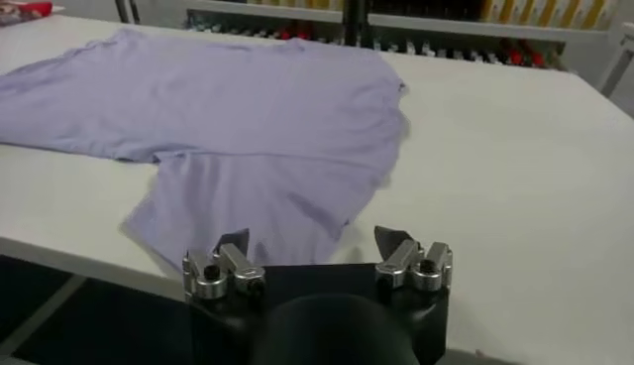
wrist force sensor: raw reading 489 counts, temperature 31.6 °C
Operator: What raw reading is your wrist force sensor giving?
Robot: 489 counts
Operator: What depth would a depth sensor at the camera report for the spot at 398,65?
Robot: 58.0 centimetres.
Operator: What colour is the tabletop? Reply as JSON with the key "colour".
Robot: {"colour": "white"}
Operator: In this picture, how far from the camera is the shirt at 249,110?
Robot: 41.3 centimetres.
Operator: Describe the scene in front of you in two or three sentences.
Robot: A light purple shirt is spread out on a white table, with its sleeve pointing toward my gripper. My open gripper is at the bottom of the view. Behind the table there are shelves holding rows of items, some of them yellow and red.
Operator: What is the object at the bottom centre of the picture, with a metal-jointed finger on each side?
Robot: It is your own gripper.
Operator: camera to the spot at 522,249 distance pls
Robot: 25.2 centimetres.
